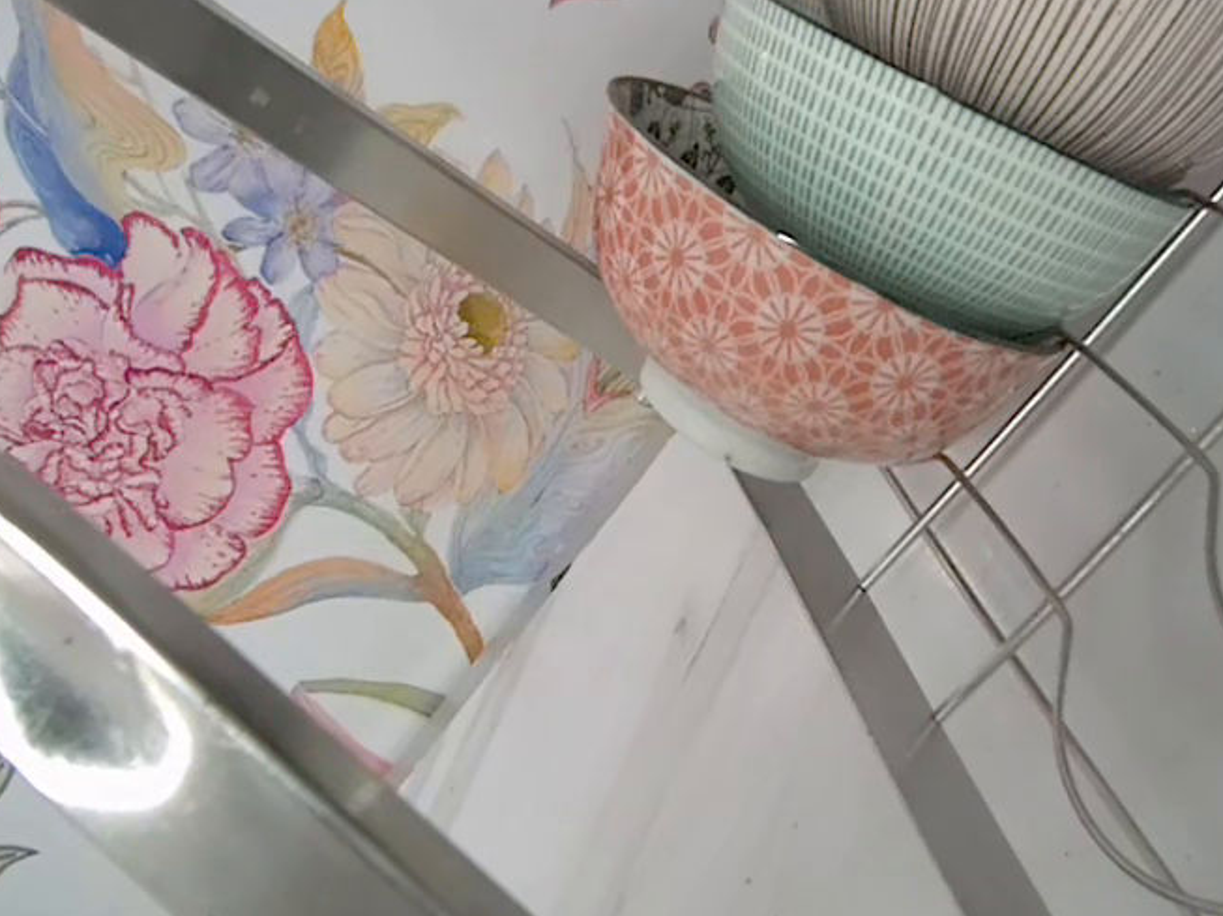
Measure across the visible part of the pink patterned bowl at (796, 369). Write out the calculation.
True span: about 8.8 cm
Edges: (596, 193), (941, 448)
Span in the image = sqrt((941 - 596)^2 + (448 - 193)^2) = 429 px
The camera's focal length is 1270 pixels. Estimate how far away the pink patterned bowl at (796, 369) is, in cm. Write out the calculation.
Distance from the camera = focal length * true span / span in the image = 1270 * 8.8 / 429 = 26.1 cm
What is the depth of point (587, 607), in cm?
46.2
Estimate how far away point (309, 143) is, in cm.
31.8
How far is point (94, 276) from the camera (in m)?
0.458
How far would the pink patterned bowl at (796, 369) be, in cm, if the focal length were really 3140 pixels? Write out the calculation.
Distance from the camera = focal length * true span / span in the image = 3140 * 8.8 / 429 = 64.4 cm
